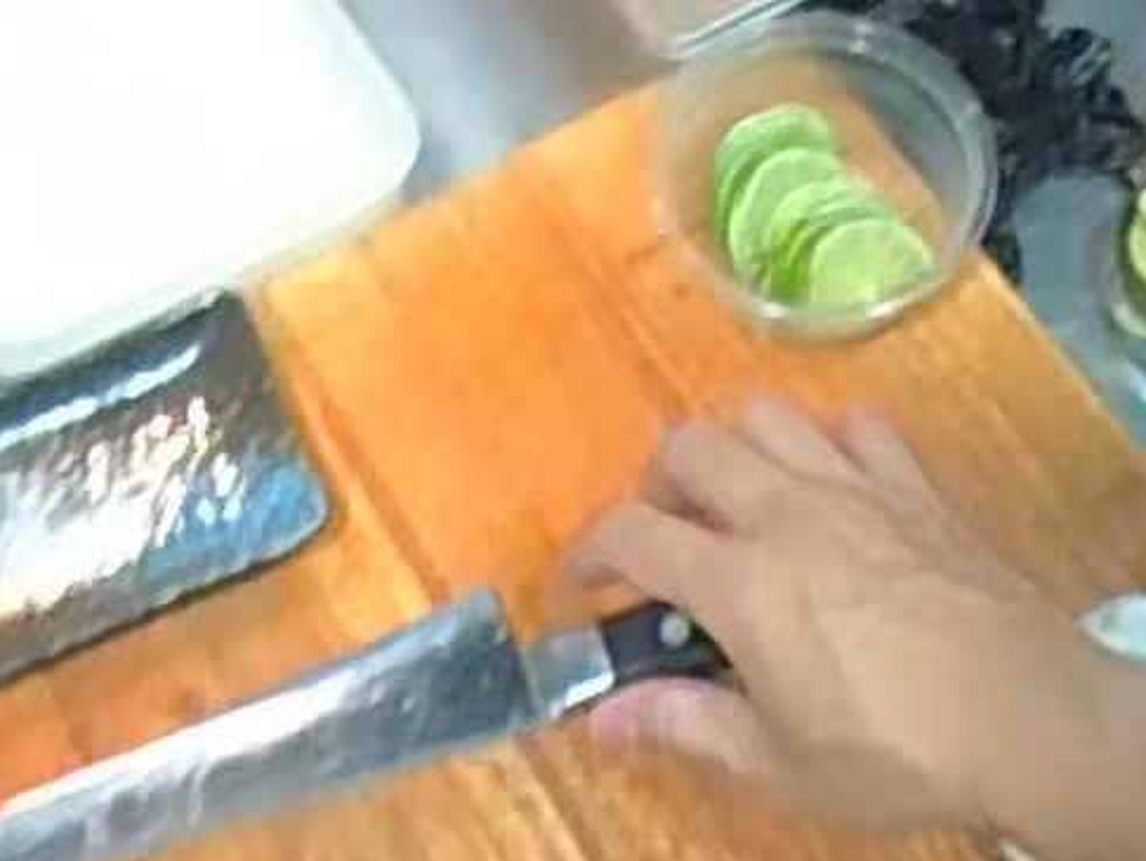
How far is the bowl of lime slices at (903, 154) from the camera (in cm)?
58.4
